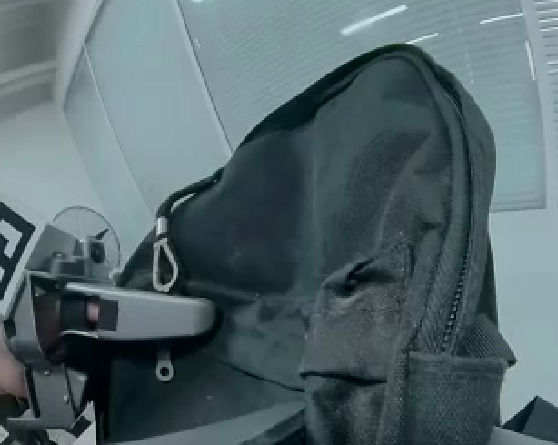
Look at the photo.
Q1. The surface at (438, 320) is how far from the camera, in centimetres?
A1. 6.4 cm

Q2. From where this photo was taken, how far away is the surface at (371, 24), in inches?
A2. 25.4 in

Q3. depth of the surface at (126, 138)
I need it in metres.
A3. 1.764 m

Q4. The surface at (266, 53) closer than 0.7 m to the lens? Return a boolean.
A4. false

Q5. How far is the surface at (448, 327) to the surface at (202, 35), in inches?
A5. 50.8 in

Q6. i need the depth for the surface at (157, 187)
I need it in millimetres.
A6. 1733 mm

